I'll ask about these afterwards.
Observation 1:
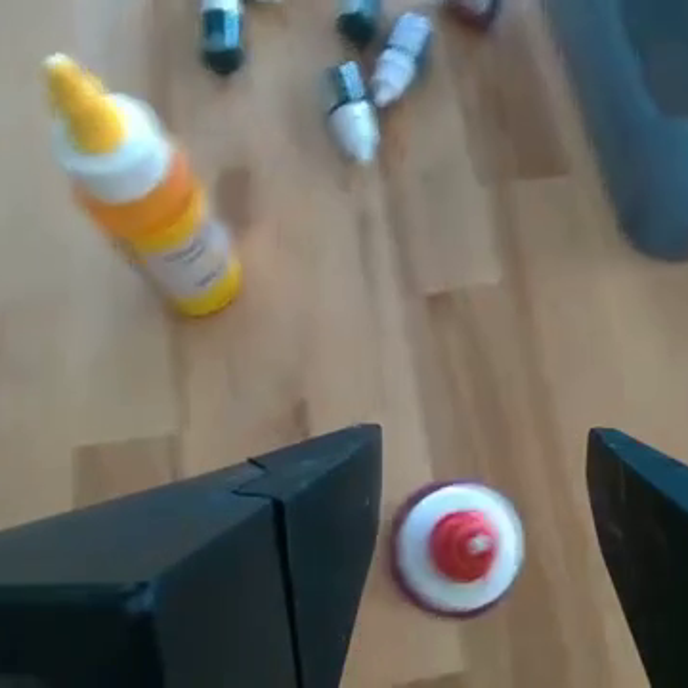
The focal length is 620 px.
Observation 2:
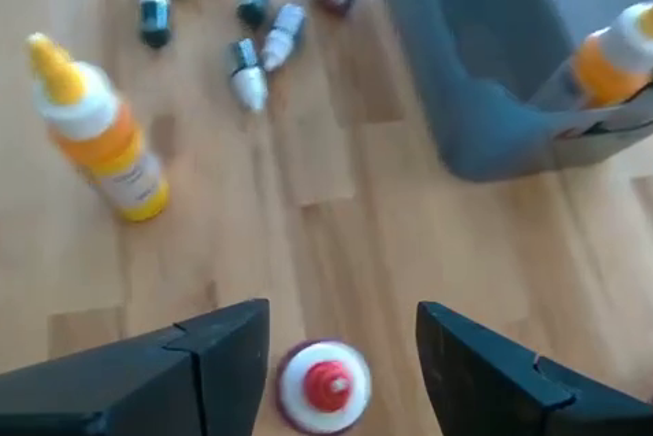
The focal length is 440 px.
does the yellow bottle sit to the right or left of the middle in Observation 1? left
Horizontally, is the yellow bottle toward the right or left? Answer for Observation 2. left
